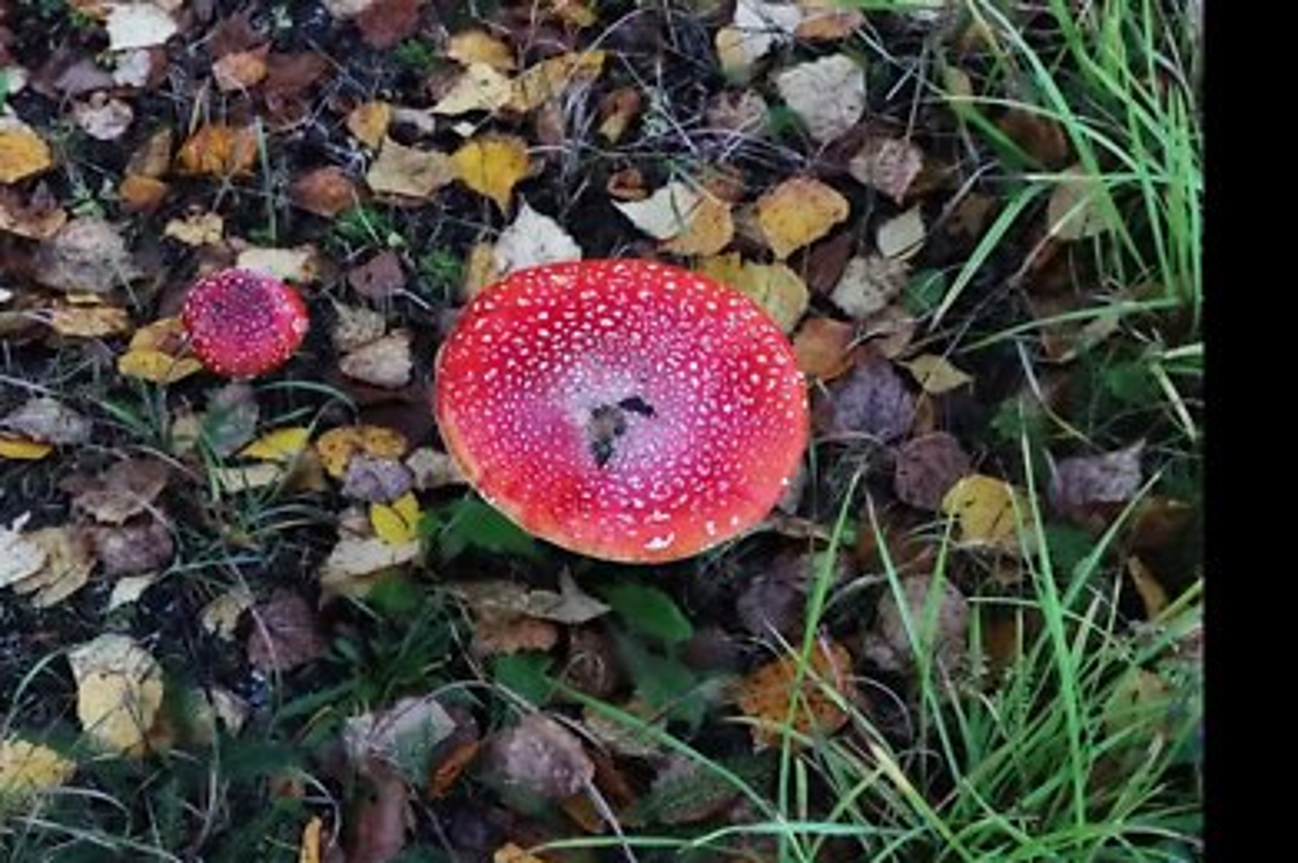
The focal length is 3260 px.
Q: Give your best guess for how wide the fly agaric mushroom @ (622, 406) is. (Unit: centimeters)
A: 14.4
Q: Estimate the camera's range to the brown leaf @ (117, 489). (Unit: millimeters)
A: 1279
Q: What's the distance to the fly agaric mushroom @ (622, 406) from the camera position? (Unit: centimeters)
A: 125.1
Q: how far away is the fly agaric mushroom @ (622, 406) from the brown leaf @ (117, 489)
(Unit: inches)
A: 8.0
